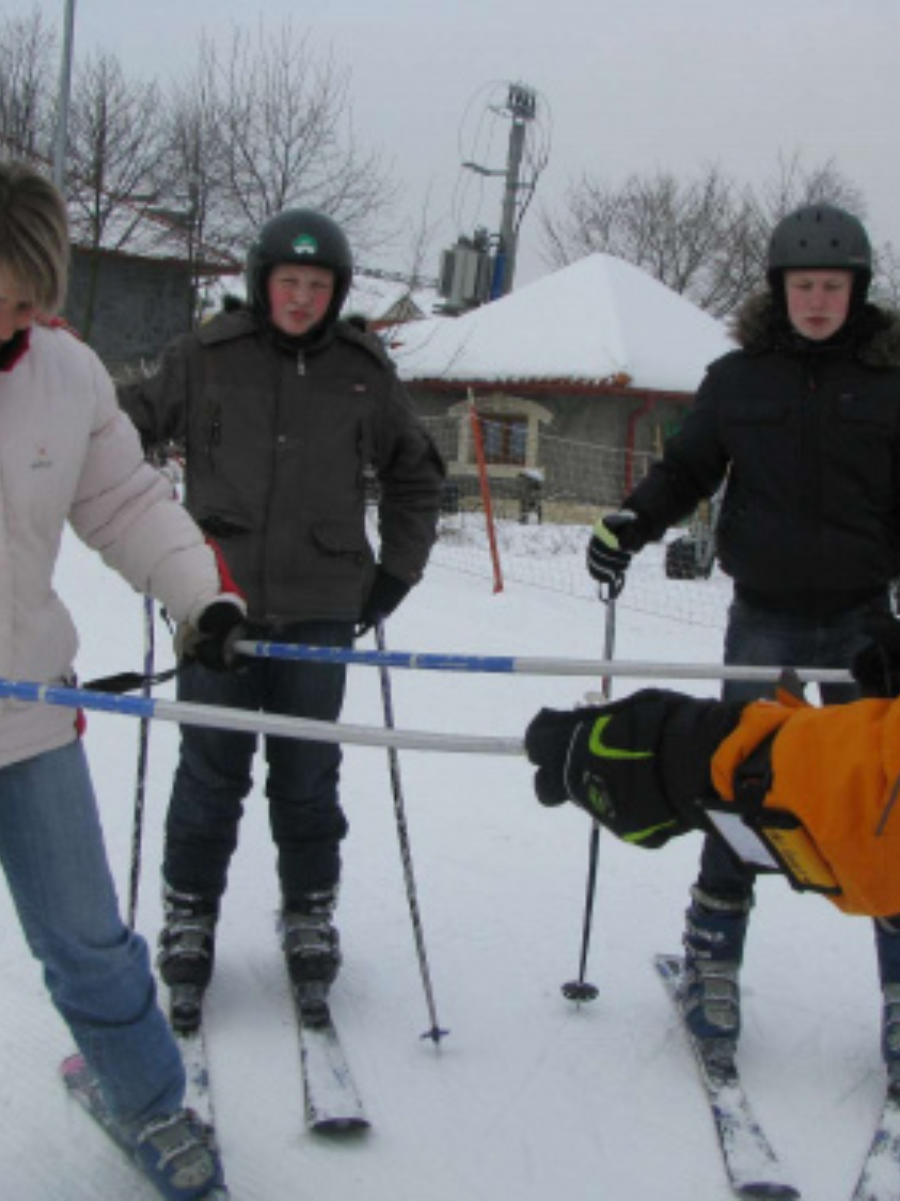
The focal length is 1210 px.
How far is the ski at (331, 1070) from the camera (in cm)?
308.8
